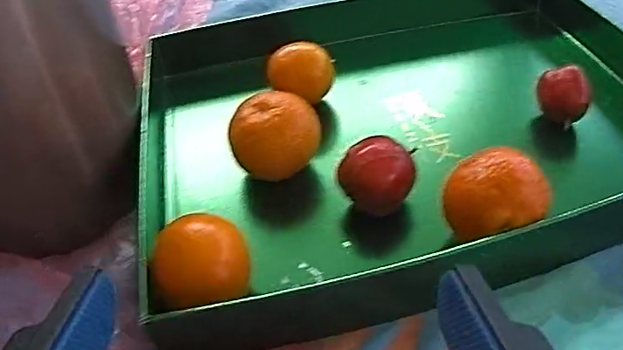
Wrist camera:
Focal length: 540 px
1. gripper aperture needed for the red apple at x=377, y=172 in millimetres? Roughly is fine.
About 32 mm.
2. Compute the depth of the red apple at x=377, y=172 in camera coordinates. I need it in millimetres. Roughly is fine.
About 227 mm.
3. In the actual world, the red apple at x=377, y=172 is how far from the green tray at x=440, y=66 in millimetres? Roughly is fine.
About 135 mm.
4. From this vantage point, how far off is the green tray at x=440, y=66 in millimetres? Roughly is fine.
About 332 mm.
5. Work out how far the yellow-orange round fruit at x=197, y=263 is from the camera's viewpoint. I need it in millimetres. Roughly is fine.
About 193 mm.
